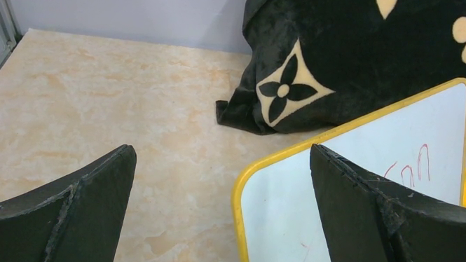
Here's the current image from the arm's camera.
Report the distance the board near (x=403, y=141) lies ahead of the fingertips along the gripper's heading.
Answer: 0.096 metres
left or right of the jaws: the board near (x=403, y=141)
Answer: right
